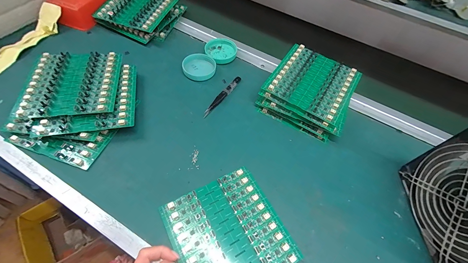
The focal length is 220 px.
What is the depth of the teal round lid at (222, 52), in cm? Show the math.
Edges: (204, 50), (237, 50)
Real size across the line of sight ≈ 7.0 cm
Apparent size = 237 - 204 = 33 px
Distance = focal length * real size / apparent size = 220 * 7.0 / 33 = 46.7 cm
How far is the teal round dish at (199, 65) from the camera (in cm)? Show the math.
Edges: (181, 66), (216, 66)
Real size across the line of sight ≈ 7.0 cm
Apparent size = 216 - 181 = 35 px
Distance = focal length * real size / apparent size = 220 * 7.0 / 35 = 44.0 cm
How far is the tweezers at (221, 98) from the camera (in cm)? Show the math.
Edges: (240, 77), (204, 114)
Real size across the line of sight ≈ 9.5 cm
Apparent size = sqrt((240 - 204)^2 + (114 - 77)^2) = 52 px
Distance = focal length * real size / apparent size = 220 * 9.5 / 52 = 40.2 cm
